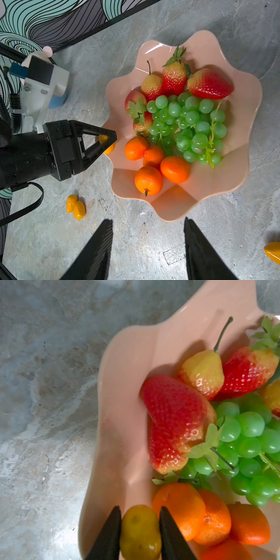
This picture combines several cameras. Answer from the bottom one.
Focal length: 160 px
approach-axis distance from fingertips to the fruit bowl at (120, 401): 0.032 m
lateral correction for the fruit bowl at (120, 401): 0.011 m left
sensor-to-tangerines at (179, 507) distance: 0.115 m
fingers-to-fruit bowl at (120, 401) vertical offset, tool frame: 0.055 m up
